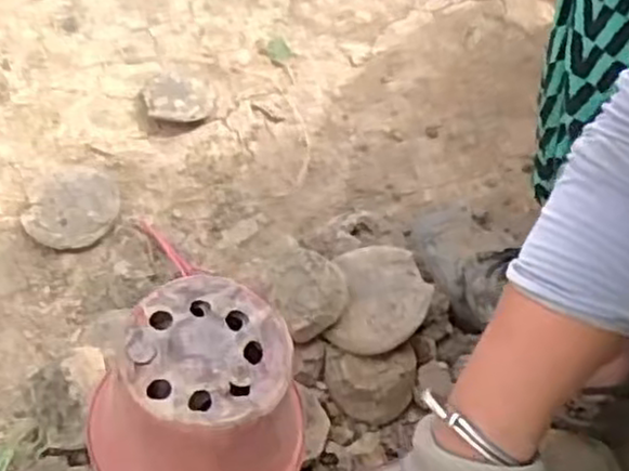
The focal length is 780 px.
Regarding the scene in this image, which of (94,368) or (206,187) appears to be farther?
(206,187)

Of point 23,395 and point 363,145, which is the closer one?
point 23,395

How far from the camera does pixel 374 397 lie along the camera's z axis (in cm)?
58.1

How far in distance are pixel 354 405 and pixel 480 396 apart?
246mm

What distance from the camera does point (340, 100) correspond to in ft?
2.777

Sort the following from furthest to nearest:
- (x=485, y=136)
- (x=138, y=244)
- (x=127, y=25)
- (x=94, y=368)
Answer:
1. (x=127, y=25)
2. (x=485, y=136)
3. (x=138, y=244)
4. (x=94, y=368)

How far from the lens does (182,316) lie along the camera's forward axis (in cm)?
32.0

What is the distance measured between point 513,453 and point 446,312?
0.275 meters

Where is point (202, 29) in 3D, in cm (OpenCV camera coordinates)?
(-13.1, -24.1, 92.4)

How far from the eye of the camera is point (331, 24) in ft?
3.071

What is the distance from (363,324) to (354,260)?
0.180 feet

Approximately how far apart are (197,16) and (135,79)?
0.448ft

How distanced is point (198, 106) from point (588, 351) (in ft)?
1.766

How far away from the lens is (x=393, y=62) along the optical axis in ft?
2.984

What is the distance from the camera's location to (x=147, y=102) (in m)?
0.803

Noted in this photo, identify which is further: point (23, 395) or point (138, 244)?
point (138, 244)

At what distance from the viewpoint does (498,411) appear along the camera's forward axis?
0.355m

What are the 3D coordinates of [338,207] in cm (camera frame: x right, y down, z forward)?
(2.3, -2.7, 74.0)

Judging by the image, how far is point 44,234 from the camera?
0.684m

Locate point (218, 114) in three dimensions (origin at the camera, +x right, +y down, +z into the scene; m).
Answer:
(-0.101, -0.126, 0.819)

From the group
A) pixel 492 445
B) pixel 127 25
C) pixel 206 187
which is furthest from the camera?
pixel 127 25

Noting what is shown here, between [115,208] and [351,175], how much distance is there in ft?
0.746

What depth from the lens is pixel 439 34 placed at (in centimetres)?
95.0
